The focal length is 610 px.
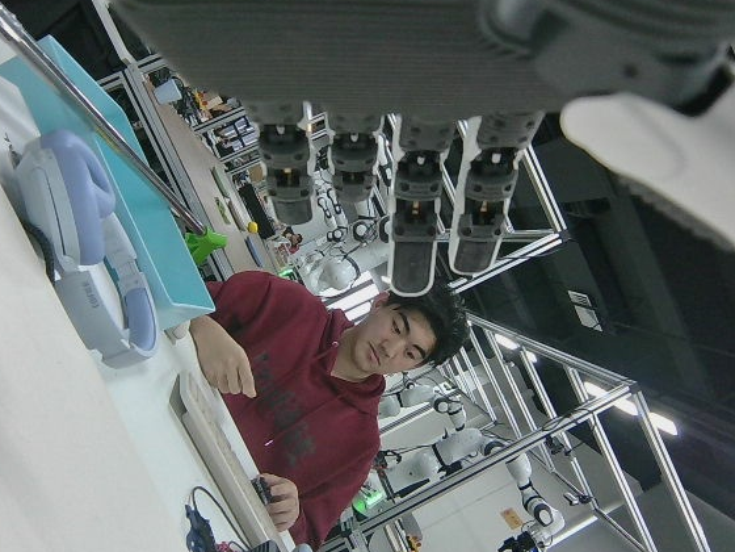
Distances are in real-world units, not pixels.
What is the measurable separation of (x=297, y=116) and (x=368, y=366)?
1161mm

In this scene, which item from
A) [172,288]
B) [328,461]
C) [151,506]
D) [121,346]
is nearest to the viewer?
[151,506]

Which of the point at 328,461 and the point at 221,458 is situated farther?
the point at 328,461

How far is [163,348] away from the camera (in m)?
0.893

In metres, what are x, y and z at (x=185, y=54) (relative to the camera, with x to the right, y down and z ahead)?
(-0.028, -0.034, 0.091)

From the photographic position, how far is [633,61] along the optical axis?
0.078 m

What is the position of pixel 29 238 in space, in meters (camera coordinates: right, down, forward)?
(-0.232, -0.026, 0.412)

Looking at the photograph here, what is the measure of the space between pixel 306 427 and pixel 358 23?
1262 millimetres

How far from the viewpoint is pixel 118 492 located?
0.367 metres

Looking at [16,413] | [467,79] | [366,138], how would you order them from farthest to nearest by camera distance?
[16,413] → [366,138] → [467,79]

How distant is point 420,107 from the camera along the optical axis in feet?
0.320

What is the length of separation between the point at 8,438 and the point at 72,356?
107 mm

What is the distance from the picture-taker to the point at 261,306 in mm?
1317

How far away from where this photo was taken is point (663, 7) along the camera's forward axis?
0.231ft

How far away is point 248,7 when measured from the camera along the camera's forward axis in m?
0.080

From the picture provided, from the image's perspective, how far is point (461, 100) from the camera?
0.095 meters

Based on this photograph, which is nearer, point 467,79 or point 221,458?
point 467,79

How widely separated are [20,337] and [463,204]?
26.9 cm

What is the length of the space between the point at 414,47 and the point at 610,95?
2.8 cm

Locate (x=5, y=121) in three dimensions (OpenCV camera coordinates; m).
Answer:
(-0.310, -0.132, 0.513)

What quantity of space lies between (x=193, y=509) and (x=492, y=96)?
0.718 m

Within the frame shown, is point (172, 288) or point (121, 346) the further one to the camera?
point (172, 288)

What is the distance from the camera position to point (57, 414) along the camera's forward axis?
1.109 ft
